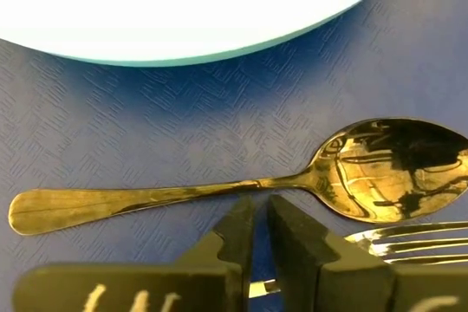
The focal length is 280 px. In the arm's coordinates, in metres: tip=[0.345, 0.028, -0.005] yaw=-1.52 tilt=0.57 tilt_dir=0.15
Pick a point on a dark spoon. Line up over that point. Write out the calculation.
Dark spoon: at (239, 186)
Where the gripper would land: (258, 204)
Gap right in the picture ≈ -0.008 m
Gap up in the picture ≈ 0.006 m
Picture right, in the arm's axes = (cos(yaw), sin(yaw)) = (cos(-1.52), sin(-1.52)) = (0.051, -0.999)
Picture up, in the arm's axes = (-sin(yaw), cos(yaw)) = (0.999, 0.051)
Move = gap right * picture right + gap up * picture up = -0.008 * (0.051, -0.999) + 0.006 * (0.999, 0.051) = (0.006, 0.008) m
Goal = tip + move = (0.345, 0.028) + (0.006, 0.008) = (0.351, 0.036) m
Distance to move = sqrt(0.006^2 + 0.008^2) = 0.010 m
Lined up already (within 0.02 m)? 0.010 < 0.02, so yes
